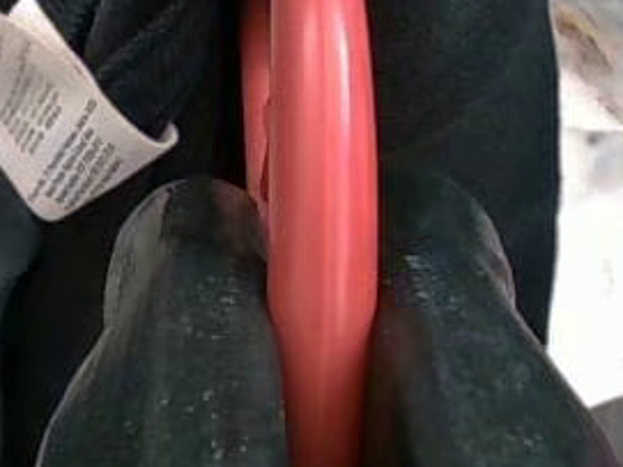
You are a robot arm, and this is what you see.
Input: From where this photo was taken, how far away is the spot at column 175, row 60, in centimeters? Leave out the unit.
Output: 10.3
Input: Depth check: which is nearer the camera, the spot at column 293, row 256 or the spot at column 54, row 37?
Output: spot at column 293, row 256
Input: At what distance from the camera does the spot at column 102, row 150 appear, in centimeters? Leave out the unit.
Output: 11.7
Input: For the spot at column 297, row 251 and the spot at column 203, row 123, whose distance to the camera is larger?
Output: spot at column 203, row 123
